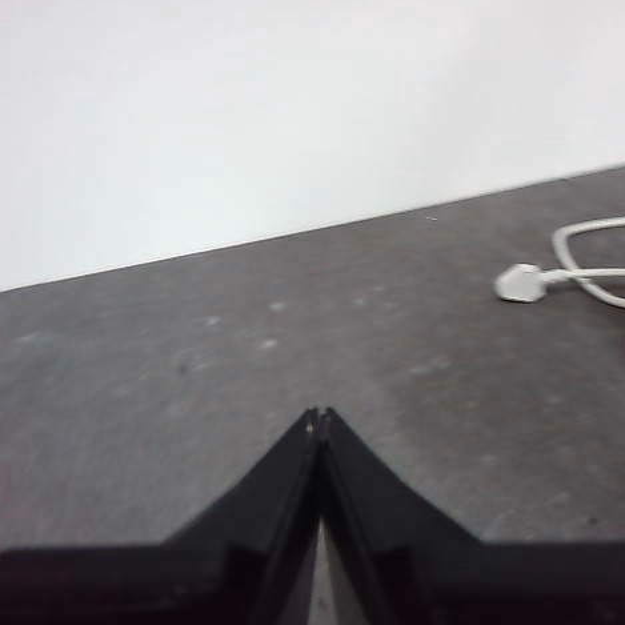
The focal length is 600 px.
The real width of the white plug located at [520, 284] is roughly 4.2 cm.
The white plug located at [520, 284] is at a depth of 53.1 cm.
